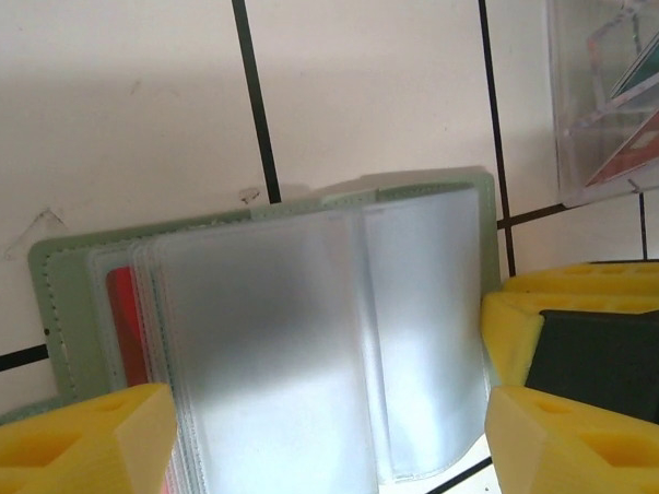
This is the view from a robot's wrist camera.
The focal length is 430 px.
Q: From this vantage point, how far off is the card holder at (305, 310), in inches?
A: 4.9
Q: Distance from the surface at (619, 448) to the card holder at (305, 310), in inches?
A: 3.1
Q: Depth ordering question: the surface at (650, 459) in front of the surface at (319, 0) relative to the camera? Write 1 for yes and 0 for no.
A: 1
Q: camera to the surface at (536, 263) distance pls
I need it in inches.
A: 7.6
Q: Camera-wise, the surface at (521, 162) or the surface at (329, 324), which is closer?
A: surface at (329, 324)
